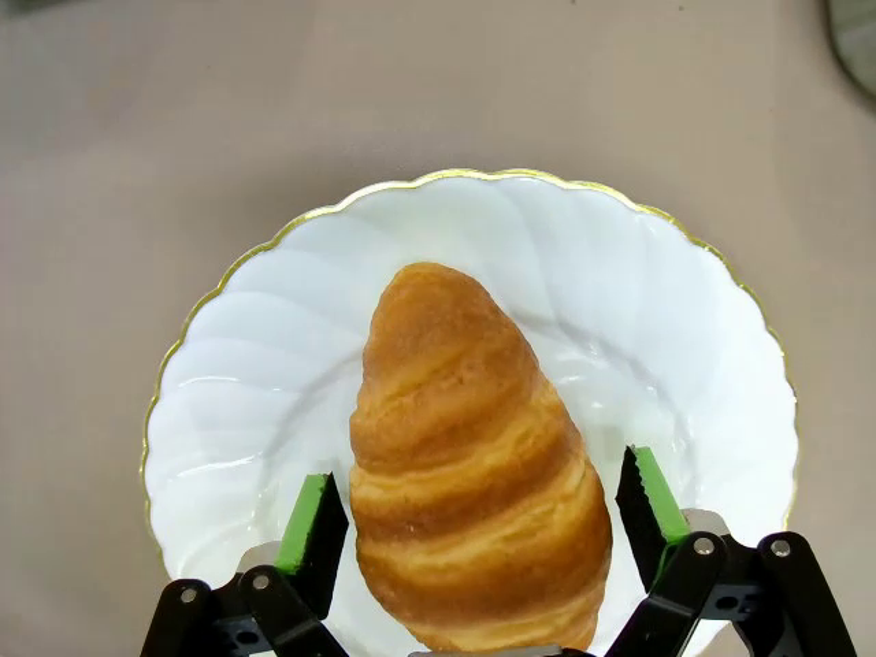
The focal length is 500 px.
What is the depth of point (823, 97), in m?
0.126
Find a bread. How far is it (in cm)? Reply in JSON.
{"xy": [482, 516], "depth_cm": 10.6}
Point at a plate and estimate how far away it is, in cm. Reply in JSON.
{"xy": [661, 356], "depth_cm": 13.4}
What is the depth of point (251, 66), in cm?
12.4
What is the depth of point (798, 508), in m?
0.163
